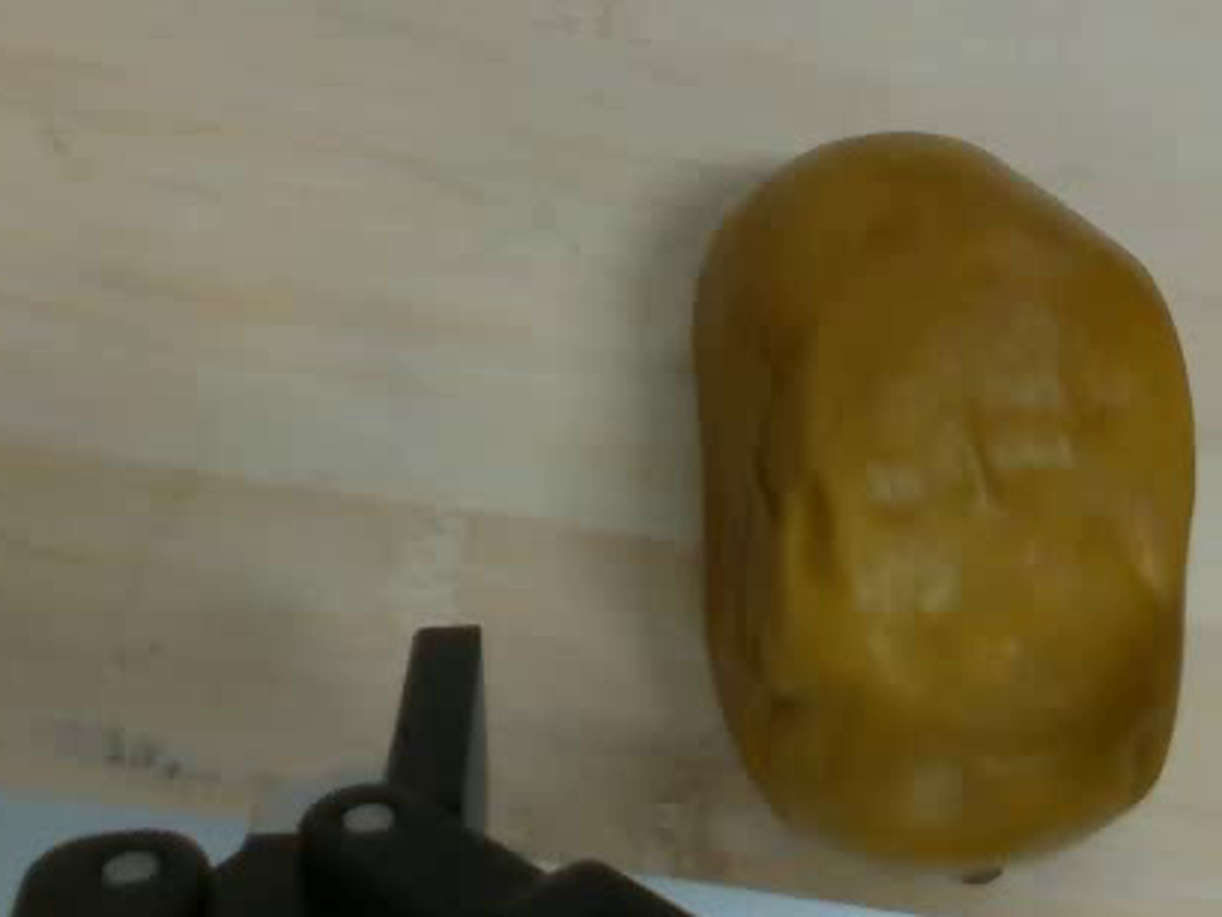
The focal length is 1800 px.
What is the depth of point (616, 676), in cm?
23.4
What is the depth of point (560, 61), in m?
0.25
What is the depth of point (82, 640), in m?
0.23
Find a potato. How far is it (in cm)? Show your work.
Pixel: (948, 437)
Edges: (933, 139), (964, 864)
Apparent span = √((964 − 933)² + (864 − 139)²) = 726 px
True span ≈ 8.4 cm
Depth = focal length × true span ÷ apparent span = 1800 × 8.4 ÷ 726 = 20.8 cm
